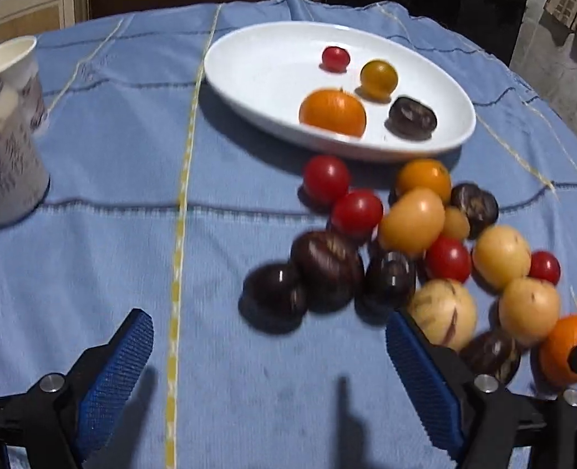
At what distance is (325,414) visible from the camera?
0.143 m

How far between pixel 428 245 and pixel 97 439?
0.584ft

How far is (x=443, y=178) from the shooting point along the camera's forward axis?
202 mm

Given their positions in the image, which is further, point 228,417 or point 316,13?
point 316,13

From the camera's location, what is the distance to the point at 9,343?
0.134m

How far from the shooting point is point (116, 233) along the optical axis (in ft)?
0.618

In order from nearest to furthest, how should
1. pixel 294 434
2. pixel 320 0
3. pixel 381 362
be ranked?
1. pixel 294 434
2. pixel 381 362
3. pixel 320 0

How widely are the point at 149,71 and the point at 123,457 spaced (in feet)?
1.141

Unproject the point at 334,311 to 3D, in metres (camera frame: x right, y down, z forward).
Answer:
(0.024, 0.040, 0.176)

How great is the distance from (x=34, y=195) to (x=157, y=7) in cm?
114.4

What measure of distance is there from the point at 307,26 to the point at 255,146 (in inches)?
8.52

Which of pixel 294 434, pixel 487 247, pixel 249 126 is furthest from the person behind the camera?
pixel 249 126

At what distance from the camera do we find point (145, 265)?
0.179 metres

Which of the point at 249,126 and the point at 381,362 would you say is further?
the point at 249,126

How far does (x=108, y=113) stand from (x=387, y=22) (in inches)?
18.27

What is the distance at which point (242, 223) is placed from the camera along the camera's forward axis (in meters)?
0.203

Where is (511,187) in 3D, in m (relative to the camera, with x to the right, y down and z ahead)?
(0.205, -0.041, 0.262)

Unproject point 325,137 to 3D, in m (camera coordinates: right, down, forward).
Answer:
(0.024, -0.060, 0.207)

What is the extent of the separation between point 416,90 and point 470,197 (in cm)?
17.3

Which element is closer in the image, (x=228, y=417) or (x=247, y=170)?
(x=228, y=417)

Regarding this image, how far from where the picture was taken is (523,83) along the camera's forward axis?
0.415 metres

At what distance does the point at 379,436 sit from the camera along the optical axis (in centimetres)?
13.8

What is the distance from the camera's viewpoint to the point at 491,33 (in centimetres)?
118.7
